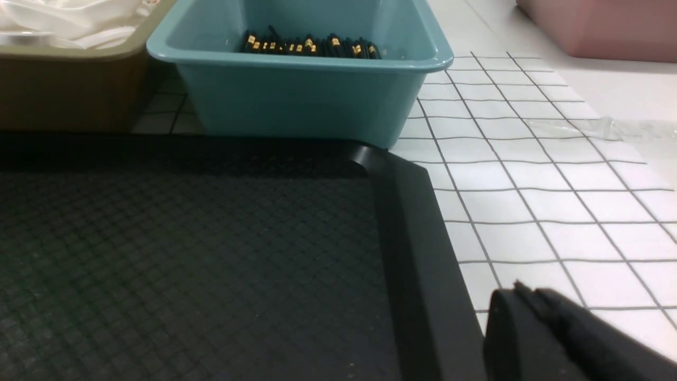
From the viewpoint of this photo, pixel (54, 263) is 11.6 inches away.
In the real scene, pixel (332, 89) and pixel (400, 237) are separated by 5.3 inches, point to point.
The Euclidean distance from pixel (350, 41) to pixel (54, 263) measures 16.8 inches.
